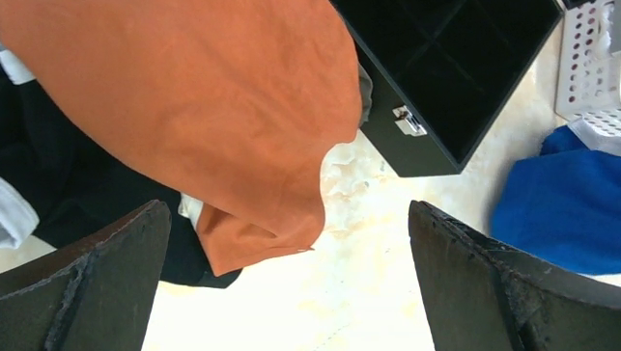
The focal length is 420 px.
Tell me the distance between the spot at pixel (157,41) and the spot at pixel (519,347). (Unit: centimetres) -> ~23.0 cm
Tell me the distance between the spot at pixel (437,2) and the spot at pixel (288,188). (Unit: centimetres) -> ~22.5 cm
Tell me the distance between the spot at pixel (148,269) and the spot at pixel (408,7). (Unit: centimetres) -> ~33.0 cm
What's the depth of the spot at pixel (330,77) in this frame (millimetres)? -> Roughly 301 mm from the viewpoint.
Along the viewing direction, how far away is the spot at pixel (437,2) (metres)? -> Approximately 0.386 m.
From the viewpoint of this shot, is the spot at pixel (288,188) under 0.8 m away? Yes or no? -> Yes
